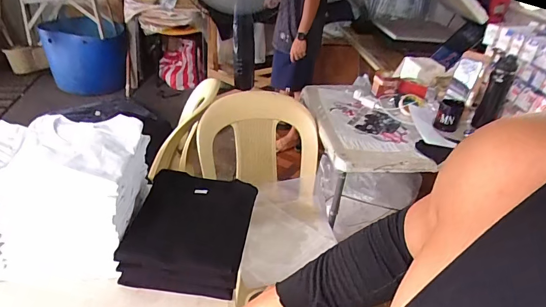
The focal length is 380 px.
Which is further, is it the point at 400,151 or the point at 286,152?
the point at 286,152

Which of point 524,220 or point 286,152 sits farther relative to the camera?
point 286,152

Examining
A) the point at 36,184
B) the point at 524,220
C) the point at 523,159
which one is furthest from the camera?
the point at 36,184

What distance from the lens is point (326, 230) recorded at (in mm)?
1367

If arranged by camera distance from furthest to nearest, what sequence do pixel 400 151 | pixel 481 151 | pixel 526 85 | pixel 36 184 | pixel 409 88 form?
1. pixel 409 88
2. pixel 526 85
3. pixel 400 151
4. pixel 36 184
5. pixel 481 151

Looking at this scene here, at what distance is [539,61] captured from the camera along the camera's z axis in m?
1.340

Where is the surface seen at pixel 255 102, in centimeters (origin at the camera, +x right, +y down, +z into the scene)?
(-5.9, -17.8, 134.3)

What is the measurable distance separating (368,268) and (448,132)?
1.153 meters

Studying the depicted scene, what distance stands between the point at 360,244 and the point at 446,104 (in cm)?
111.6

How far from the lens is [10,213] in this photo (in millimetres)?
653

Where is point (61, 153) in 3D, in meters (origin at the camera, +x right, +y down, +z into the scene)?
(-0.394, 0.000, 0.718)

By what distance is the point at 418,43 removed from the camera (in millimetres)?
2080

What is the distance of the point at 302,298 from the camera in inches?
18.50

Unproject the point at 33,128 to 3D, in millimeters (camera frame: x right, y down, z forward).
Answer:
(-504, -53, 812)

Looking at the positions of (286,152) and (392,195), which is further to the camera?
(286,152)

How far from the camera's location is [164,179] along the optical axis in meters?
0.874

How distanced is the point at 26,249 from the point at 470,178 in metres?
0.745

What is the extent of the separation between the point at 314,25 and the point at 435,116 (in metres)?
1.128

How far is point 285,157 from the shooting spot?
274.2 centimetres

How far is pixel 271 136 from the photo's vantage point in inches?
60.59

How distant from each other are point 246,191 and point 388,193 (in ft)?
3.755

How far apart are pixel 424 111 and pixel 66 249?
1.306 metres

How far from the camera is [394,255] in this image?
1.465 feet
